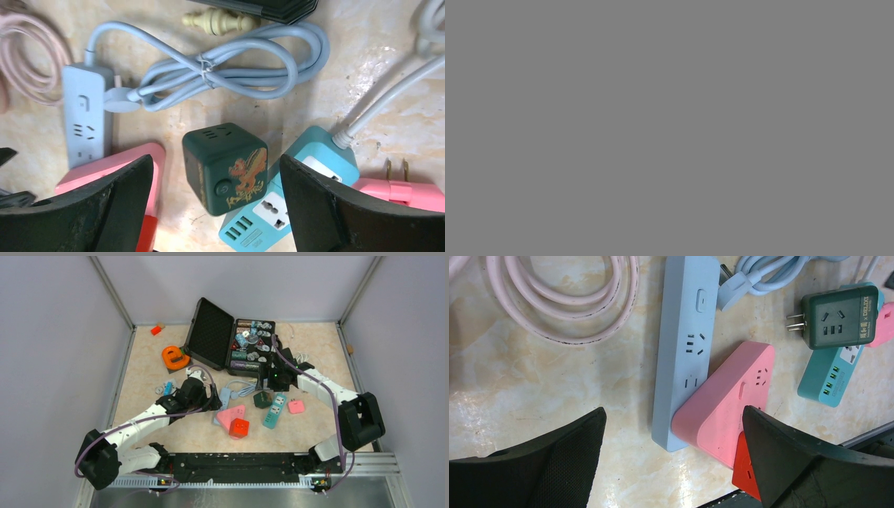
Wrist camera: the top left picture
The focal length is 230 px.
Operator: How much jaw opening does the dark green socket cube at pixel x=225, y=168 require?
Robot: around 7.3 centimeters
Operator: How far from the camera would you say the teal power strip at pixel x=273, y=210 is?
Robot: around 21.5 centimeters
